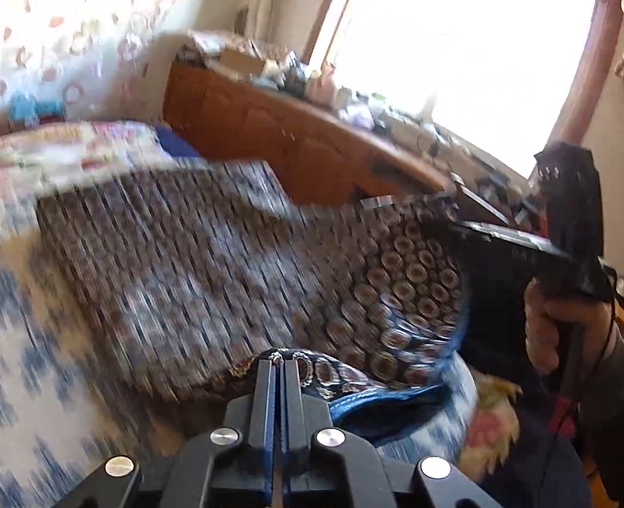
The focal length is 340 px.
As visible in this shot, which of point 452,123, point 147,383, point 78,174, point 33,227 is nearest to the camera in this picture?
point 147,383

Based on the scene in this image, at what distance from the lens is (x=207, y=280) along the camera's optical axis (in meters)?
0.25

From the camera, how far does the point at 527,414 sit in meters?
0.59

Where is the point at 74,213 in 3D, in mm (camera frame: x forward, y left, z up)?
(235, 199, 40)

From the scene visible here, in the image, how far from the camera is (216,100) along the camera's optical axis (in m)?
1.67

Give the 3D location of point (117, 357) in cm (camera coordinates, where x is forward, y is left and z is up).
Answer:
(17.9, 12.1, -6.3)

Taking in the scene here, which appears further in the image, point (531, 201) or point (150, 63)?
point (150, 63)

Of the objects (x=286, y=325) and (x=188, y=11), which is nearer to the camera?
(x=286, y=325)

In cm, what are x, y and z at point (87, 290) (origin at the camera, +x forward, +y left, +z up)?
(20.0, 15.8, -2.2)

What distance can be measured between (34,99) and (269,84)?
4.297 ft

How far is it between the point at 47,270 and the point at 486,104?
1.76 m

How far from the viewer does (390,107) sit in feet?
5.36

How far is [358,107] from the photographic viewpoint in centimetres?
147.7

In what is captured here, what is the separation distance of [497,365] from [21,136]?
1.64 m

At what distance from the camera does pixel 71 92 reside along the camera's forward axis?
1380 mm

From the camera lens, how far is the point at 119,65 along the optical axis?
4.983 feet

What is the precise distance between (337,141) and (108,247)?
1257 millimetres

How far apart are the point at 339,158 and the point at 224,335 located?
4.117 ft

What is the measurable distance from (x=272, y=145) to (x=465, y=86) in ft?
3.35

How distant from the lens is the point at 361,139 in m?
1.31

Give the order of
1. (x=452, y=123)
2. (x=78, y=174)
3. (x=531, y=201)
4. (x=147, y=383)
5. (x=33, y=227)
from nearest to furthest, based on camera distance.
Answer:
(x=147, y=383) < (x=33, y=227) < (x=78, y=174) < (x=531, y=201) < (x=452, y=123)

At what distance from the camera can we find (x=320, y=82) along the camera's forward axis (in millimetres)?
1607

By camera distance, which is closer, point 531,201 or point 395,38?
point 531,201
